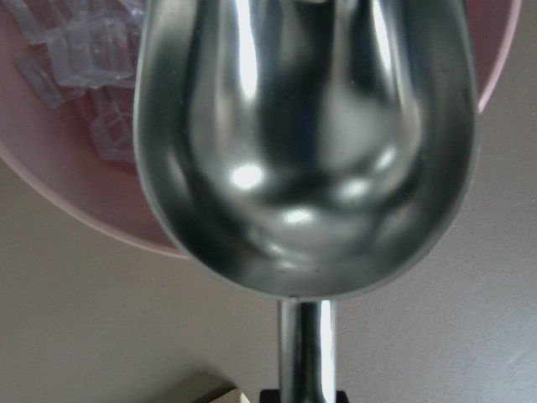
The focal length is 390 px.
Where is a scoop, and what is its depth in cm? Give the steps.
Position in the image: (304, 129)
Edge pixels: (148, 201), (460, 201)
Size in pixels = 460 − 148 = 312 px
Actual size ≈ 9.6 cm
Distance = focal length × actual size ÷ size in pixels = 390 × 9.6 ÷ 312 = 12.0 cm
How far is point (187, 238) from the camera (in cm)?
11.7
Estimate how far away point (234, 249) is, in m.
0.119
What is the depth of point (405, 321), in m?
0.262
